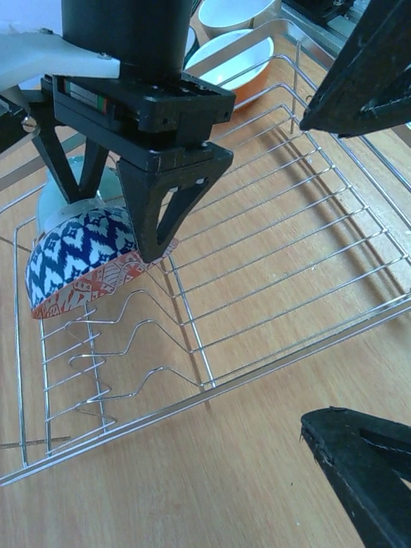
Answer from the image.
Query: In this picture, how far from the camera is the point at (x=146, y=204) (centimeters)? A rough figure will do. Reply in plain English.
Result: In camera coordinates, the point at (x=146, y=204) has a depth of 16 cm.
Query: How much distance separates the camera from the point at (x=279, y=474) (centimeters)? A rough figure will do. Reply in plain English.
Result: From the lens, the point at (x=279, y=474) is about 26 cm away.
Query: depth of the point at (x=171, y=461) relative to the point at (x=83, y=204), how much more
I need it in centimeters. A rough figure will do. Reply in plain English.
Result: Subtracting the depth of the point at (x=83, y=204) from that of the point at (x=171, y=461) gives 7 cm.
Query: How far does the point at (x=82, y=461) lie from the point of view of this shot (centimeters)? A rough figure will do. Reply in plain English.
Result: The camera's distance to the point at (x=82, y=461) comes out to 32 cm.
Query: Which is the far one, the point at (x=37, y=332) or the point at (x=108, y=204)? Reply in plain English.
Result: Of the point at (x=37, y=332) and the point at (x=108, y=204), the more remote from the camera is the point at (x=37, y=332).
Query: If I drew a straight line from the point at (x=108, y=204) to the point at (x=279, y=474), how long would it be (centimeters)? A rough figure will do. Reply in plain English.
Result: A string stretched from the point at (x=108, y=204) to the point at (x=279, y=474) would measure 24 cm.
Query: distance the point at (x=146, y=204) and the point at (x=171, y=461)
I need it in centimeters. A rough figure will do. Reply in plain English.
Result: Measured point to point, the point at (x=146, y=204) and the point at (x=171, y=461) are 24 cm apart.
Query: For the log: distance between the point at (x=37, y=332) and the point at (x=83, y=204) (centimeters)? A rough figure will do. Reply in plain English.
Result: As the crow flies, the point at (x=37, y=332) to the point at (x=83, y=204) is 25 cm.
